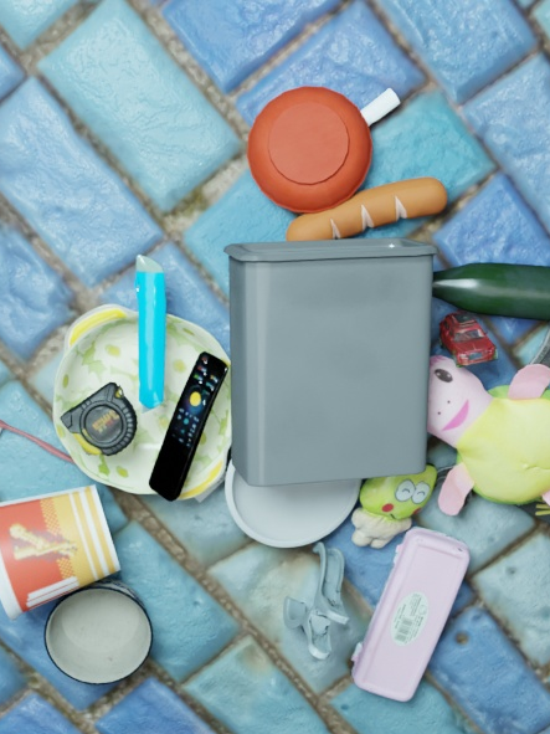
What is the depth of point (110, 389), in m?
1.14
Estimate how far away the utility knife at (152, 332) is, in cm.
110.8
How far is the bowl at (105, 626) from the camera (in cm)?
123.7
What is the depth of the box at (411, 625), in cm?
127.6
